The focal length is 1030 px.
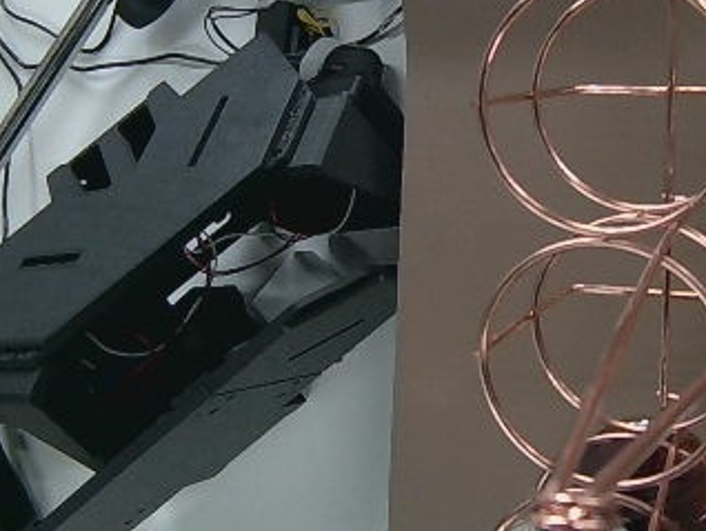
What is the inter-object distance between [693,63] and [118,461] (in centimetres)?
38.8

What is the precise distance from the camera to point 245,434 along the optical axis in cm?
70.8

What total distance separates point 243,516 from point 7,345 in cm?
23.3

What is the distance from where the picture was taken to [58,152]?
2.766 feet

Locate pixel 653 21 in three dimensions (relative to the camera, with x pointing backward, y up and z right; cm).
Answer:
(-50.4, 12.3, 15.1)

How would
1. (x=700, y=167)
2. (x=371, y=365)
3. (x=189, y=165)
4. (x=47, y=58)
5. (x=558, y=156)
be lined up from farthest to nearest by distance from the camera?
(x=47, y=58) → (x=371, y=365) → (x=189, y=165) → (x=558, y=156) → (x=700, y=167)

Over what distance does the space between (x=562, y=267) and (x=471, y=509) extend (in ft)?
0.457

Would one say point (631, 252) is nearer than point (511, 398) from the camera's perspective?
Yes

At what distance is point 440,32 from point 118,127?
9.17 inches

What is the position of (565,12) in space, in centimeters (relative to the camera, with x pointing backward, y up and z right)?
(-52.6, 13.2, 11.0)

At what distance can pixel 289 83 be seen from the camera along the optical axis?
597 mm

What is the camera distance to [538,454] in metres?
0.517

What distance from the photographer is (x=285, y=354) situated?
59.8 cm

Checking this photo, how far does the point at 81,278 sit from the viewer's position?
0.596 m

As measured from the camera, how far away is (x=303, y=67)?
2.213 feet

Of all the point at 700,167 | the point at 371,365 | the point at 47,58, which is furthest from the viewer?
the point at 47,58

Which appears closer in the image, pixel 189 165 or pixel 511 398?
pixel 511 398

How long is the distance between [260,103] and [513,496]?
0.857 ft

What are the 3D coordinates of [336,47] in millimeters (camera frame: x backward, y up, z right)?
(-684, 144, -11)

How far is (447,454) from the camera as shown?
0.562m

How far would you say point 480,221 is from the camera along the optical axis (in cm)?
55.1

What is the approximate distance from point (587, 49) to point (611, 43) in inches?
0.52

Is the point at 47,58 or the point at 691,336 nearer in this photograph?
the point at 691,336
